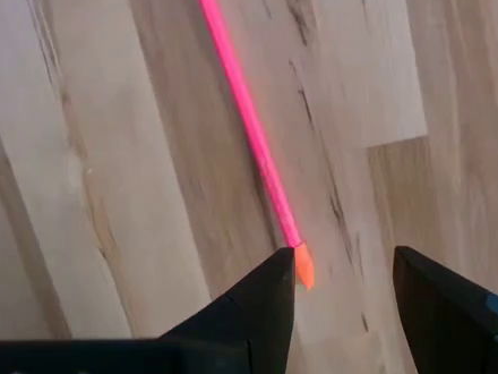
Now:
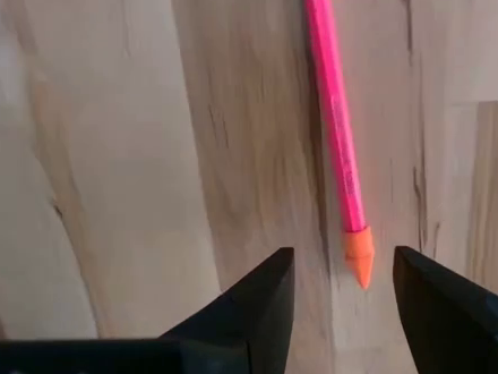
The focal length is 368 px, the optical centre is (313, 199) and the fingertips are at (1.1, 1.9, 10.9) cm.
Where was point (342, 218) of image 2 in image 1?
[284, 237]
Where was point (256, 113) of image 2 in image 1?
[218, 176]
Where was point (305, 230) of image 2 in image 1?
[261, 249]
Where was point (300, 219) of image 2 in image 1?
[258, 241]
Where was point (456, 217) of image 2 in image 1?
[370, 229]
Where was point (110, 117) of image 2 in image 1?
[130, 188]
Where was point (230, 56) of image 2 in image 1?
[198, 144]
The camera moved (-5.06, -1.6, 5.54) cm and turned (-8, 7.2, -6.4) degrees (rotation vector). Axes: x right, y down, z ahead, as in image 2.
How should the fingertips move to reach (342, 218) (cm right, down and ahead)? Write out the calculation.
In image 1: (284, 237)
Lens distortion: small
With the camera's turn undone = (284, 237) rotated by (8, -7.2, 6.4) degrees = (236, 180)
Parallax in x = 236 - 342 = -106 px
Pixels from centre = 236 - 313 = -77 px
Depth = (focal length · move right - pixels from centre · move ahead) / parallax = (368 · (-5.06) - (-77) · 5.54) / (-106) = (-1862.08 - (-426.58)) / (-106) = -1435.5 / (-106) = 13.5 cm
Right of the camera = (x - centre x) · depth / focal length = (342 - 313) · 13.5 / 368 = 1.1 cm
Down from the camera = (y - centre y) · depth / focal length = (218 - 199) · 13.5 / 368 = 0.7 cm
From the fingertips = (right, down, depth) - fingertips = (1.1, 0.7, 13.5) - (1.1, 1.9, 10.9) = (0.0, -1.2, 2.6) cm
Between the fingers? no
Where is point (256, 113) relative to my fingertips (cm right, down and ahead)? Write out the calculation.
In image 1: (218, 176)
Lens distortion: small
With the camera's turn undone = (218, 176) rotated by (8, -7.2, 6.4) degrees = (171, 108)
Parallax in x = 171 - 256 = -85 px
Pixels from centre = 171 - 313 = -142 px
Depth = (focal length · move right - pixels from centre · move ahead) / parallax = (368 · (-5.06) - (-142) · 5.54) / (-85) = (-1862.08 - (-786.68)) / (-85) = -1075.4 / (-85) = 12.7 cm
Right of the camera = (x - centre x) · depth / focal length = (256 - 313) · 12.7 / 368 = -2.0 cm
Down from the camera = (y - centre y) · depth / focal length = (113 - 199) · 12.7 / 368 = -3.0 cm
From the fingertips = (right, down, depth) - fingertips = (-2.0, -3.0, 12.7) - (1.1, 1.9, 10.9) = (-3.1, -4.9, 1.8) cm
Between the fingers? no
